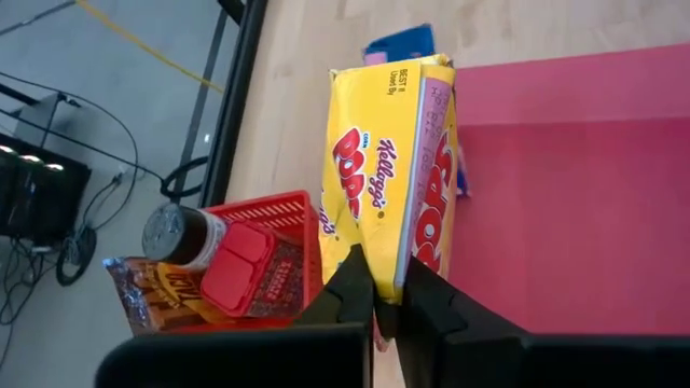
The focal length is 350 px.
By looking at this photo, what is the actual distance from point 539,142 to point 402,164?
0.237 metres

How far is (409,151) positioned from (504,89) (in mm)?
244

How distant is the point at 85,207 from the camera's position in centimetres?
199.1

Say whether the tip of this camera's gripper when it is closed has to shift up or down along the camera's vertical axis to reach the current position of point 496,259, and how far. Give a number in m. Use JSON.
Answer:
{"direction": "down", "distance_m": 0.027}

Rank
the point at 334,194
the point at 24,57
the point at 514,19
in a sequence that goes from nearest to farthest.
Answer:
the point at 334,194 < the point at 514,19 < the point at 24,57

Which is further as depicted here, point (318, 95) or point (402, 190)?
point (318, 95)

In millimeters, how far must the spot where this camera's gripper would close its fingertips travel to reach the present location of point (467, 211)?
192

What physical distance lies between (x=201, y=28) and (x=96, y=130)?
36.88 inches

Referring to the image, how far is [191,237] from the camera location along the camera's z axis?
251 millimetres

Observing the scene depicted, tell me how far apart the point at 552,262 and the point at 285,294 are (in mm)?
202

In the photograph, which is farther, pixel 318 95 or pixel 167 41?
pixel 167 41

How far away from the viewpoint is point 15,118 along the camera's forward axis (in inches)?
95.66

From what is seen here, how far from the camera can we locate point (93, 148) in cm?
213.6

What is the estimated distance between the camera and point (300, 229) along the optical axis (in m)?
0.331

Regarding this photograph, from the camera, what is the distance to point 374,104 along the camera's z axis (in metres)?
0.093

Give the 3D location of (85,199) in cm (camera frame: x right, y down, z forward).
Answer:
(-152.8, 1.5, 201.3)

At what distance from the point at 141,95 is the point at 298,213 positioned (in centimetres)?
226.3

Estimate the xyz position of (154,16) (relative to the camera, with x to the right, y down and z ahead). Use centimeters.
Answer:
(-131.8, -123.4, 235.7)

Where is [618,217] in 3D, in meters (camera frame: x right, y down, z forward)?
(0.187, 0.014, 0.238)

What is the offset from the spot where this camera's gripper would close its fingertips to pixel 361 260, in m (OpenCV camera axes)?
(-0.006, -0.002, -0.016)

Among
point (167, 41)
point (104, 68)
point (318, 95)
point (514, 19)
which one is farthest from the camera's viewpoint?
point (104, 68)

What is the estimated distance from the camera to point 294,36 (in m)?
0.431

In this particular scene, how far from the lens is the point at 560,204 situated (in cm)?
25.5

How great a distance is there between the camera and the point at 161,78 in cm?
208.6

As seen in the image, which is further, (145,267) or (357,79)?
(145,267)

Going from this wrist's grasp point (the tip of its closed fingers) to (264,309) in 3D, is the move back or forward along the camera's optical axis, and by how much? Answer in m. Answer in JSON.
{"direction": "forward", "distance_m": 0.158}

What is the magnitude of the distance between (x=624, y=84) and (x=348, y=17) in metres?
0.283
